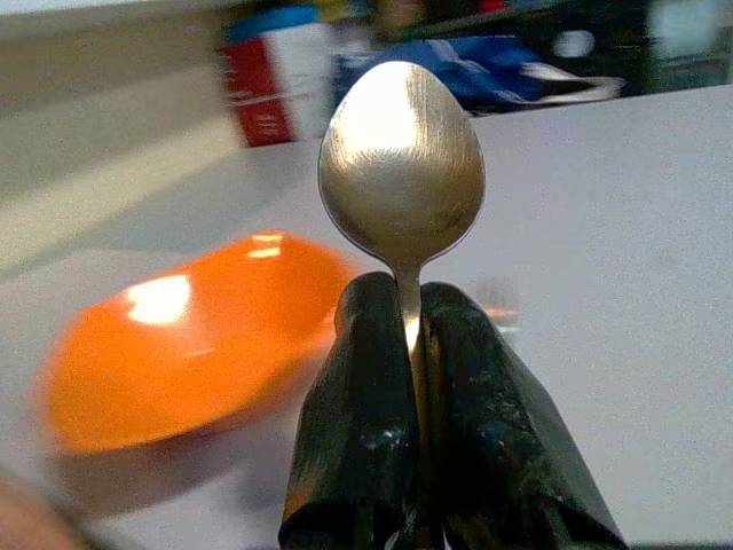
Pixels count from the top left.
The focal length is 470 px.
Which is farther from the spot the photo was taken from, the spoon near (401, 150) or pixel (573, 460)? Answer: The spoon near (401, 150), by depth.
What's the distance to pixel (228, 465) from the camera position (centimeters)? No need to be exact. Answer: 23 cm.
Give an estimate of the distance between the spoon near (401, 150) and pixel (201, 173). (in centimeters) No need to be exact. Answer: The distance is about 85 cm.
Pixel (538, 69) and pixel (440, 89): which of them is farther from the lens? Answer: The more distant is pixel (538, 69).
